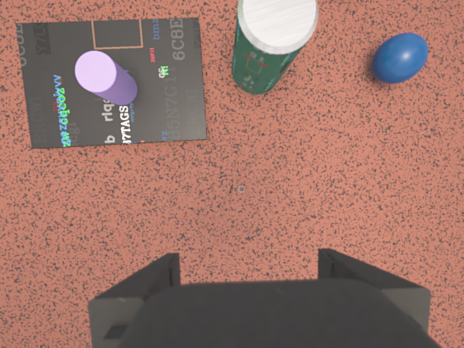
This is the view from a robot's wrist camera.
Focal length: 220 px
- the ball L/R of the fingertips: Right.
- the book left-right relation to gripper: Left.
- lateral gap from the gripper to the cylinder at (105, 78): Left 13.5 centimeters.
